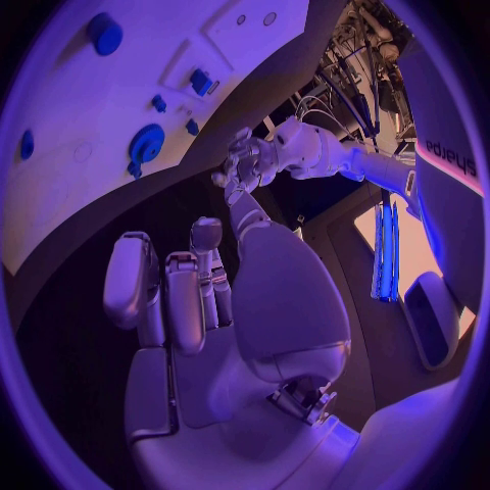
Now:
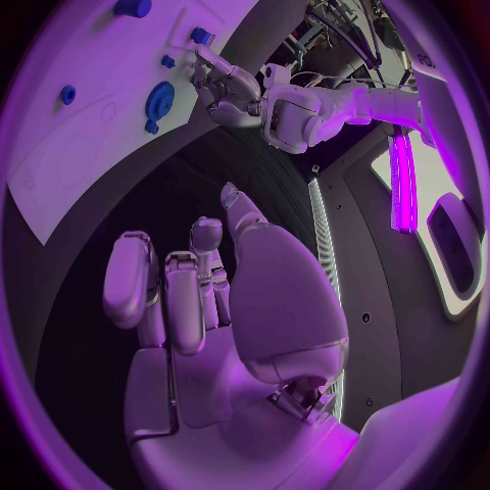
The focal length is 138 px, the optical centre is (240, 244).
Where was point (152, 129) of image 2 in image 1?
[135, 172]
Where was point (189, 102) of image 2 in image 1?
[181, 147]
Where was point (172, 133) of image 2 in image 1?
[159, 173]
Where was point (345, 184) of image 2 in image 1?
[328, 237]
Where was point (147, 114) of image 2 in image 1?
[130, 156]
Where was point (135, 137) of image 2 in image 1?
[115, 178]
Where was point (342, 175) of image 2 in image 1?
[326, 228]
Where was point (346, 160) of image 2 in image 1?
[331, 214]
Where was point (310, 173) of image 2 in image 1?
[295, 221]
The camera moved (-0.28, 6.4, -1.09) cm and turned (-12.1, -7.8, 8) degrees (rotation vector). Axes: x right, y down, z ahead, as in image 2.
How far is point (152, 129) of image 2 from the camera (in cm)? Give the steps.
Same point in image 1: (135, 172)
Lens distortion: too large to triangulate
Depth by eye ≈ 19.2 cm
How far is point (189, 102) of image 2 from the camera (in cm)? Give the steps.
Same point in image 1: (181, 147)
Lens distortion: too large to triangulate
Depth by eye ≈ 26.1 cm
